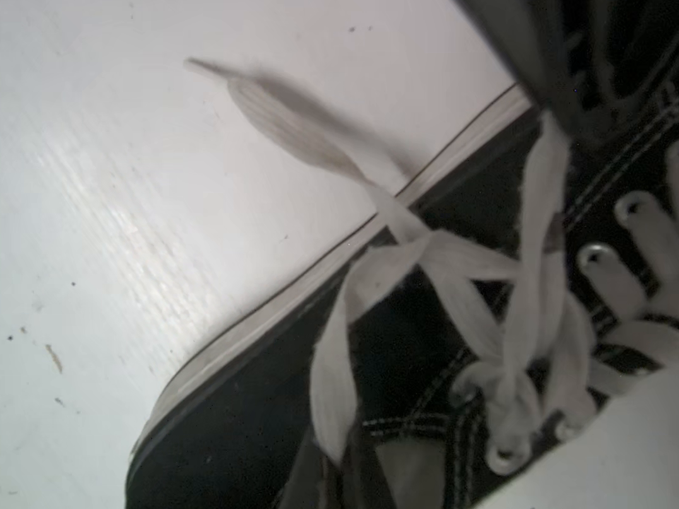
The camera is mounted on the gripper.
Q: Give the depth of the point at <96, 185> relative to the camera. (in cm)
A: 13.1
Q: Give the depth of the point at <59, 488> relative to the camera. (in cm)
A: 15.4
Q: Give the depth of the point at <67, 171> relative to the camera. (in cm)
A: 13.0
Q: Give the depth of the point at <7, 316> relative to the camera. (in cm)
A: 13.9
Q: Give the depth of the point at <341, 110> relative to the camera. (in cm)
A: 12.9
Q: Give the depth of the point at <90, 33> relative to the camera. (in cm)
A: 12.1
